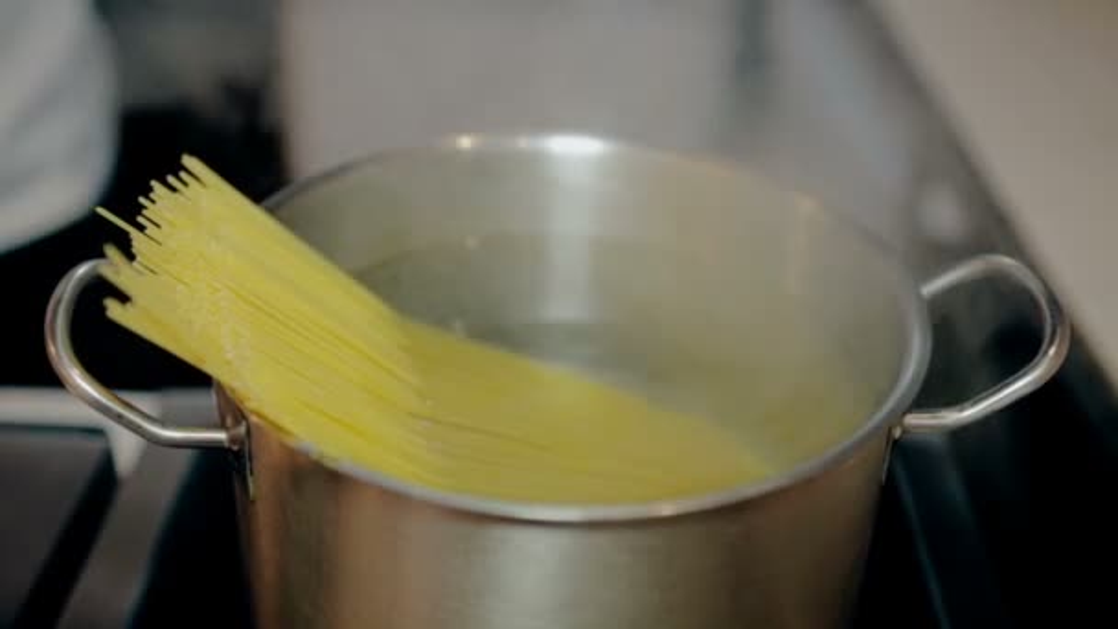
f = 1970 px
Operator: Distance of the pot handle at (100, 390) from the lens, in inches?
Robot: 25.8
